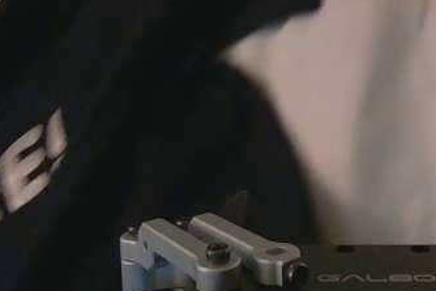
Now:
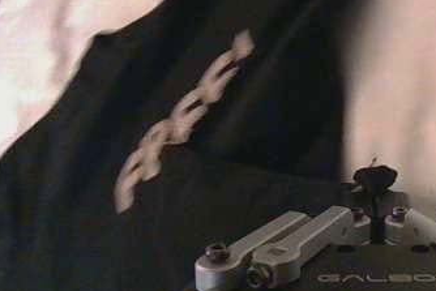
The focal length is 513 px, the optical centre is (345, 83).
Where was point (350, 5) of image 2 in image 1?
[174, 122]
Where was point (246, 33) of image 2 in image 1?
[58, 114]
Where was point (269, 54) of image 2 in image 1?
[79, 158]
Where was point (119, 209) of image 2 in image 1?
out of view
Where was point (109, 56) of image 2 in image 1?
out of view
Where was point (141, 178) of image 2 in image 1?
out of view
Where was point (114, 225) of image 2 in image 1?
out of view
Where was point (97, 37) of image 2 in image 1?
out of view
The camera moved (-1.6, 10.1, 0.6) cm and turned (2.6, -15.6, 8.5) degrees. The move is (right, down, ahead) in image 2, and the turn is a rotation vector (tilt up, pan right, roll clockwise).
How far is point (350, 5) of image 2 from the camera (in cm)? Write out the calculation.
Match in image 1: (174, 122)
Lens distortion: small
Without the rotation = (174, 122) rotated by (-2.6, 15.6, -8.5) degrees = (328, 157)
Shift in y = 157 - 5 = 152 px
Pixels from centre = 157 - 83 = 74 px
Depth = (focal length * move down - pixels from centre * move ahead) / shift = (513 * 10.1 - 74 * 0.6) / 152 = (5181.3 - 44.4) / 152 = 5136.9 / 152 = 33.8 cm
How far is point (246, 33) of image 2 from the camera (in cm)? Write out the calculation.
Match in image 1: (58, 114)
Lens distortion: small
Without the rotation = (58, 114) rotated by (-2.6, 15.6, -8.5) degrees = (228, 162)
Shift in y = 162 - 33 = 129 px
Pixels from centre = 162 - 83 = 79 px
Depth = (focal length * move down - pixels from centre * move ahead) / shift = (513 * 10.1 - 79 * 0.6) / 129 = (5181.3 - 47.4) / 129 = 5133.9 / 129 = 39.8 cm
